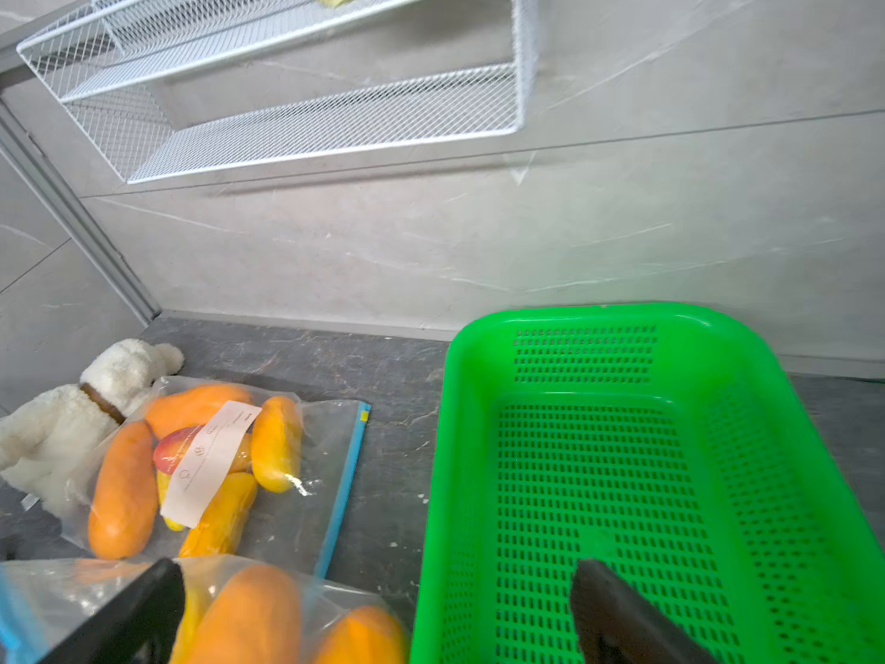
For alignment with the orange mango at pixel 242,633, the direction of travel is left.
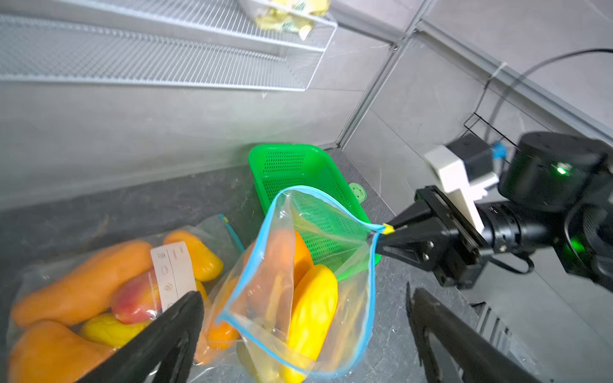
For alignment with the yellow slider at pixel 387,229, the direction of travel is right.
